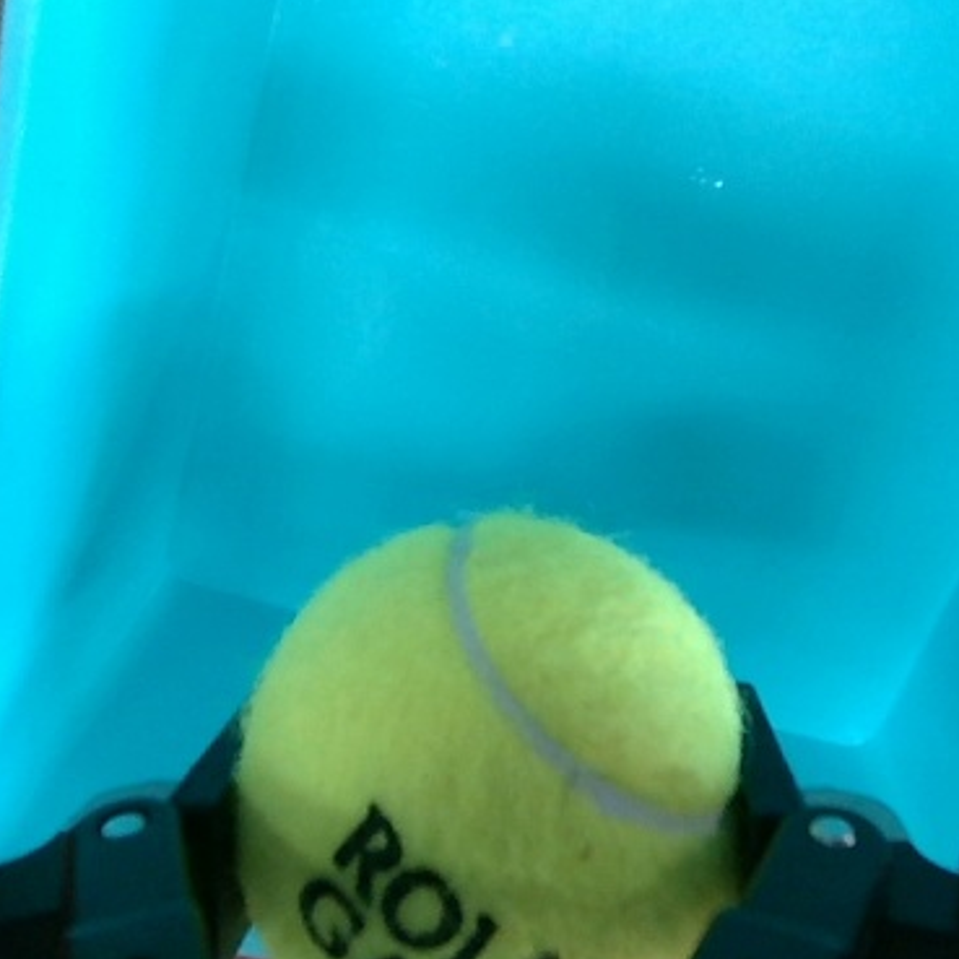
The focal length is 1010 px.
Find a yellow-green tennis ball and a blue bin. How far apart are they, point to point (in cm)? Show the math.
Yellow-green tennis ball: pixel (489, 762), depth ≈ 10.6 cm
Blue bin: pixel (819, 165), depth ≈ 25.2 cm
Difference in the image plane ≈ 11.5 cm
Depth difference = 25.2 - 10.6 = 14.6 cm
Straight-line distance = √(difference in the image plane² + depth difference²) = √(11.5² + 14.6²) = 18.6 cm
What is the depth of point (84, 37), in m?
0.15
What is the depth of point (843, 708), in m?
0.31
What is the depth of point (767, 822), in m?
0.12
